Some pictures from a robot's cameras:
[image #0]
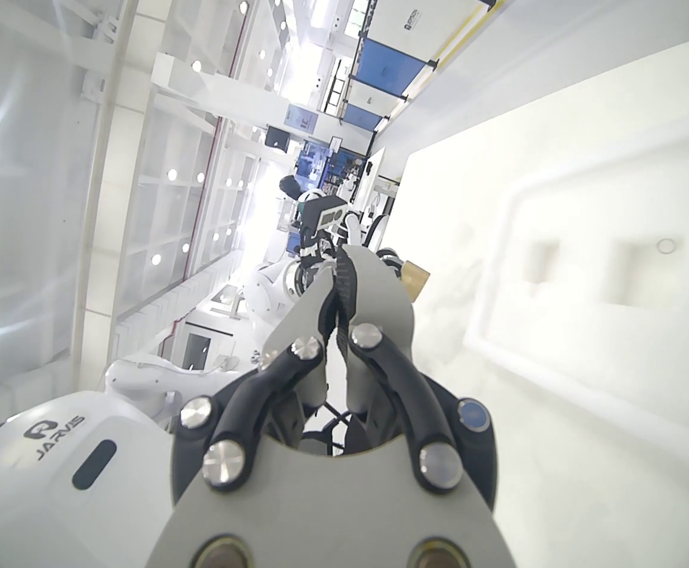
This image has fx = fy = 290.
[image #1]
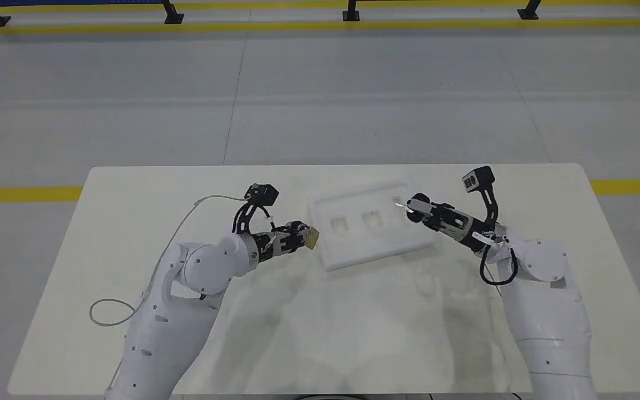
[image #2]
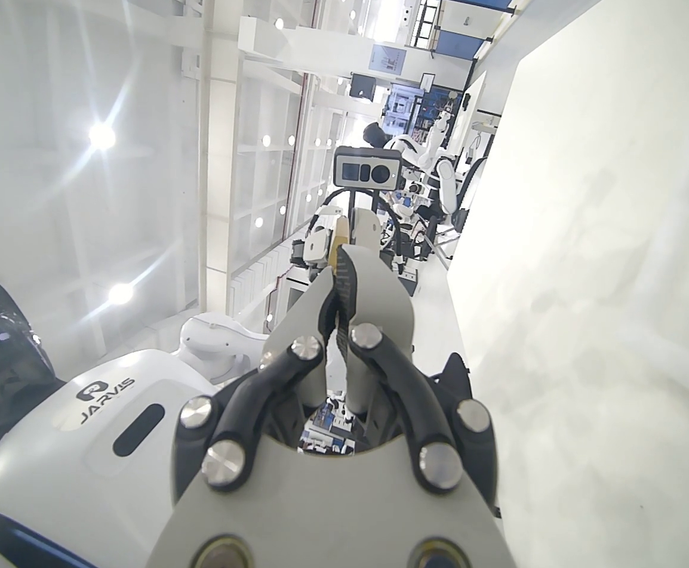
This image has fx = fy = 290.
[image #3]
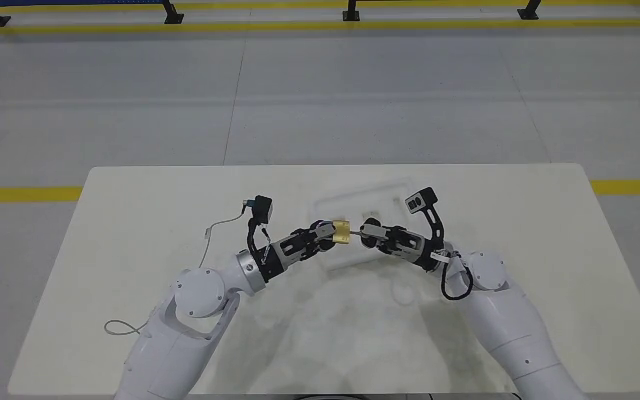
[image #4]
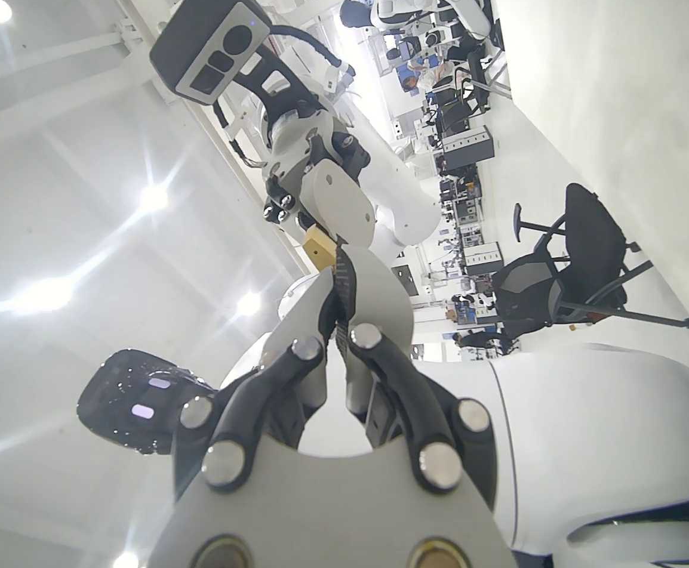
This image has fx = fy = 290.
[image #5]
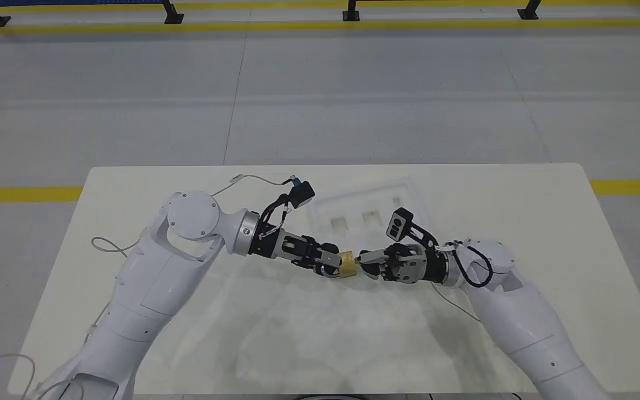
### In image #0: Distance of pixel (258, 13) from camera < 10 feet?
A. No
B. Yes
A

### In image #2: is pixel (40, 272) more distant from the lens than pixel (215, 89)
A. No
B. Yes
A

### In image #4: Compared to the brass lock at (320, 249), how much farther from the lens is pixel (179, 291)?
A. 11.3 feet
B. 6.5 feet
A

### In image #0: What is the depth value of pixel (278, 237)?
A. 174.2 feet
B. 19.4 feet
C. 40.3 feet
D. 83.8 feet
B

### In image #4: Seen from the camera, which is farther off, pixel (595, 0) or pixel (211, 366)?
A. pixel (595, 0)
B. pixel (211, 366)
B

